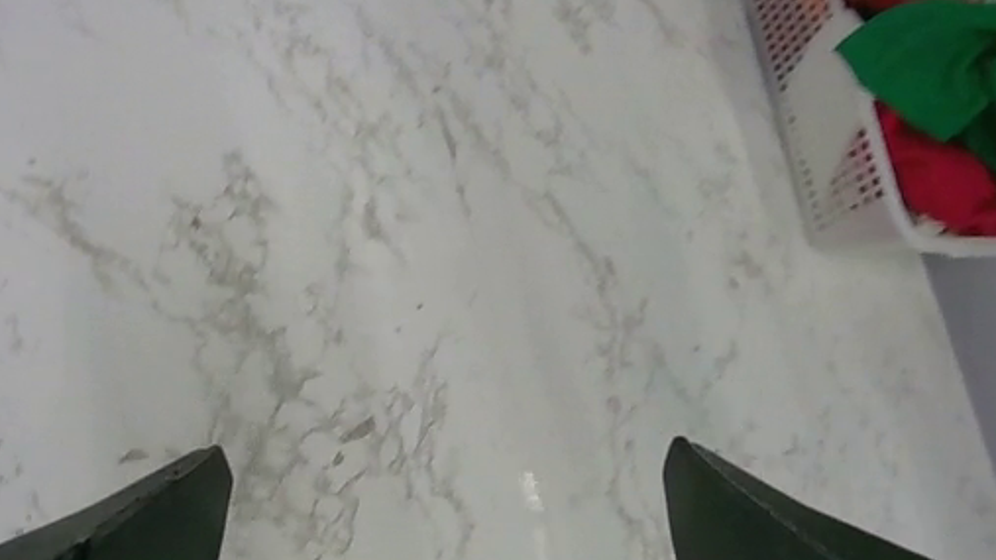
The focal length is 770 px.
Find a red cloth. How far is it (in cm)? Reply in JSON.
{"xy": [947, 187], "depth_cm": 60.3}
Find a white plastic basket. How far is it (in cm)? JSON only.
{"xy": [853, 207], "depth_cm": 64.0}
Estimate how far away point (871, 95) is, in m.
0.60
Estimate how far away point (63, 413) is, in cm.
39.3
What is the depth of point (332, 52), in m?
0.52
